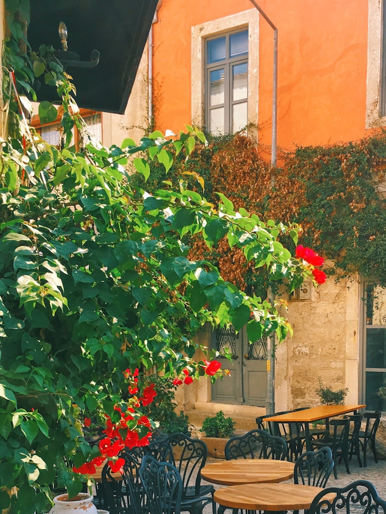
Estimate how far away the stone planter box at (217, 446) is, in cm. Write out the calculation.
Edge pixels: (201, 438), (229, 438)
Real span ≈ 37.9 cm
Apparent span = 229 - 201 = 28 px
Focal length ≈ 660 px
Depth = focal length · real span / apparent span = 660 · 37.9 / 28 = 893.4 cm
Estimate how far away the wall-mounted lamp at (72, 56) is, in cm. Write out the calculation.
Edge pixels: (58, 28), (99, 62)
Real span ≈ 26.6 cm
Apparent span = √((99 - 58)² + (62 - 28)²) = 53 px
Depth = focal length · real span / apparent span = 660 · 26.6 / 53 = 331.2 cm
